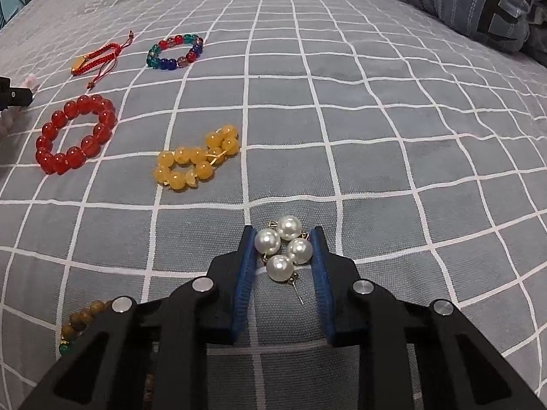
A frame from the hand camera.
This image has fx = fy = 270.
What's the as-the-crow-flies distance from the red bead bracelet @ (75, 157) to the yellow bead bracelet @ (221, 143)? 10.4 centimeters
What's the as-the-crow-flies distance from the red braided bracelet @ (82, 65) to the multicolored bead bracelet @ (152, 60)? 10.9 centimeters
